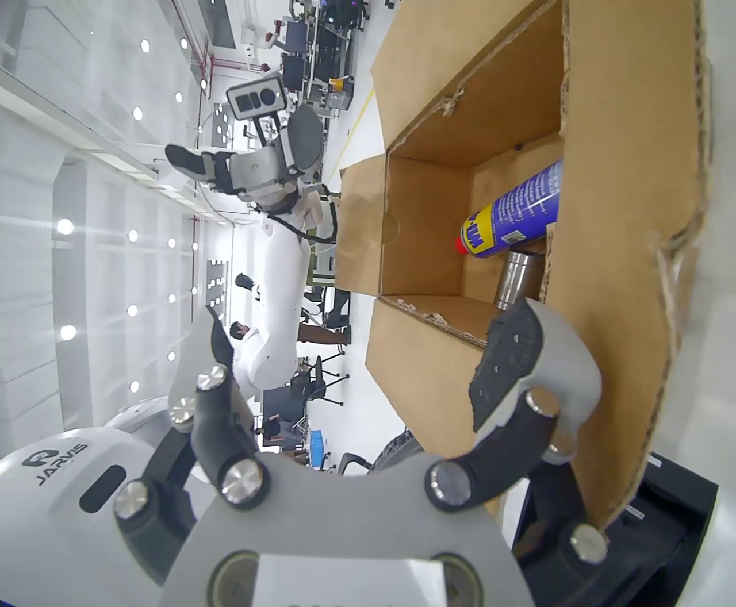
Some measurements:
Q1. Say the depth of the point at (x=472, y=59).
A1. 20.9cm

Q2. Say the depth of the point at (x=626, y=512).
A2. 47.3cm

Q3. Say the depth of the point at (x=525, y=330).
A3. 8.1cm

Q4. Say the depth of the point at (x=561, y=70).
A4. 20.0cm

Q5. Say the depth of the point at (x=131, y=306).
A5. 503.8cm

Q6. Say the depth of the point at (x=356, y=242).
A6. 48.8cm

